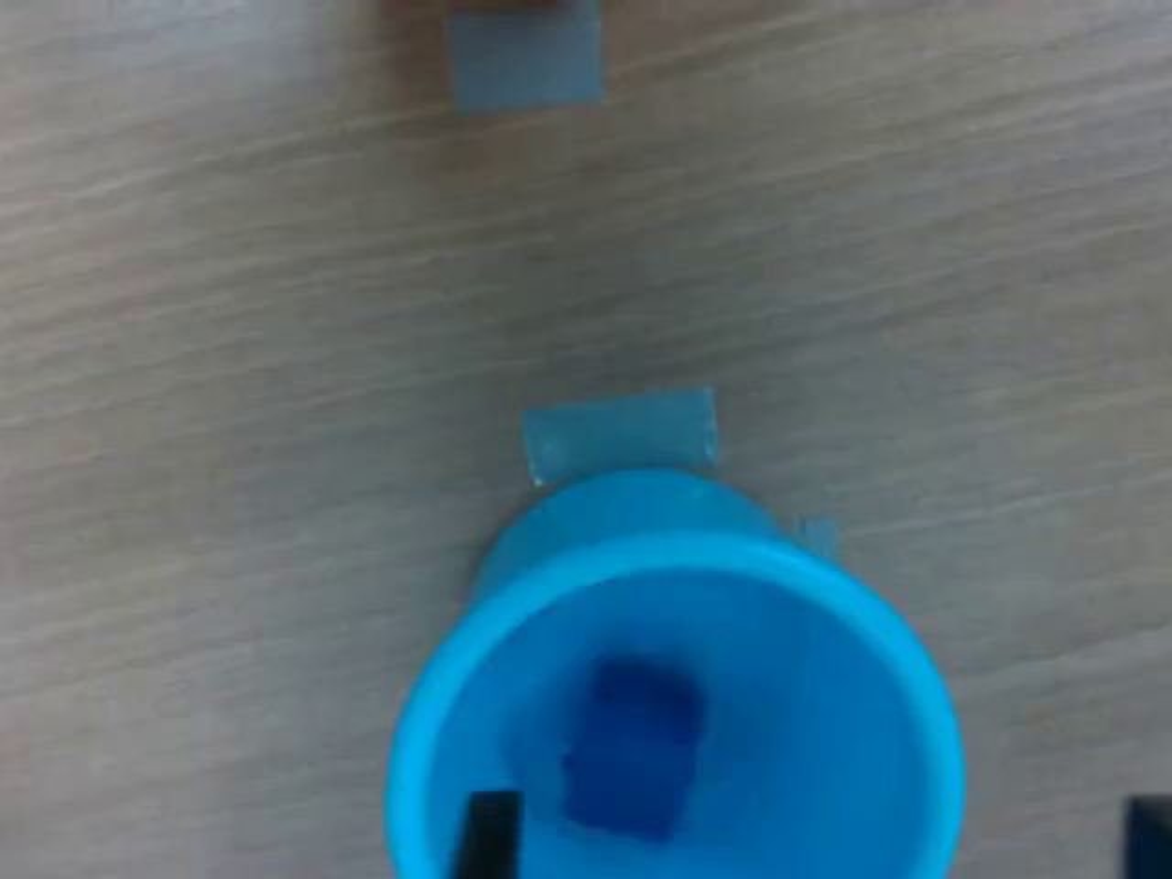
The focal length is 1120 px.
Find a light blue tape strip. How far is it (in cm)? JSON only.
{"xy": [575, 440], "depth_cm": 25.5}
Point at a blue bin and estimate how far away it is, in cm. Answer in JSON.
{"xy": [828, 755], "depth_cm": 23.6}
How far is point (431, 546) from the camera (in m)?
0.260
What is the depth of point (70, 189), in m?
0.238
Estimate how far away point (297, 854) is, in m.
0.277
